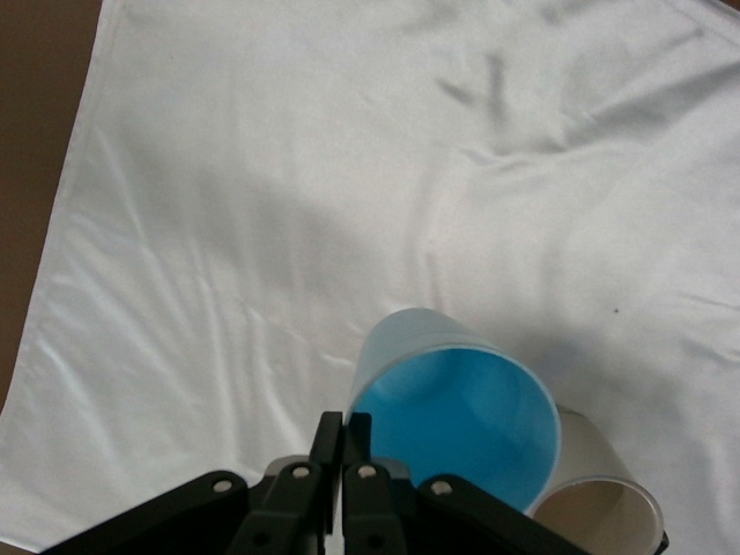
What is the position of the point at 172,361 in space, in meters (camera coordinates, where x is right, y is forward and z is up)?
(-0.177, 0.394, -0.070)

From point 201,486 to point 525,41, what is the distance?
0.32m

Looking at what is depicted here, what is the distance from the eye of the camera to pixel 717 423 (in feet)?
1.23

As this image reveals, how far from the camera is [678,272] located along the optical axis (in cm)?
34.0

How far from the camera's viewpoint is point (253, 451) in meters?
0.42

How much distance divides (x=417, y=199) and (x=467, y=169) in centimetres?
4.2

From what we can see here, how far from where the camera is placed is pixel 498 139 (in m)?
0.32

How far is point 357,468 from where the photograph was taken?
0.12 m

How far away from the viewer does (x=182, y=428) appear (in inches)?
16.34

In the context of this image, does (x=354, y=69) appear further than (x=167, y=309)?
No

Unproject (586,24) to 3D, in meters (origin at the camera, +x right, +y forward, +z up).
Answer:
(0.142, 0.295, 0.171)

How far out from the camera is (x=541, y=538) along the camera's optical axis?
0.09 m

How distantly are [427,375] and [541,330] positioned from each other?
0.525 ft

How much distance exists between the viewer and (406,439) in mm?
213

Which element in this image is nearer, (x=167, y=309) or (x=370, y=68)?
(x=370, y=68)

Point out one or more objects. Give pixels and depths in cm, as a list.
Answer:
- blue cup (463, 405): 22.4 cm
- cloth (232, 174): 34.2 cm
- white mug (601, 491): 36.8 cm

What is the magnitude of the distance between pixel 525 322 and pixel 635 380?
4.23 inches

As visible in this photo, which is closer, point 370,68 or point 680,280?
point 370,68
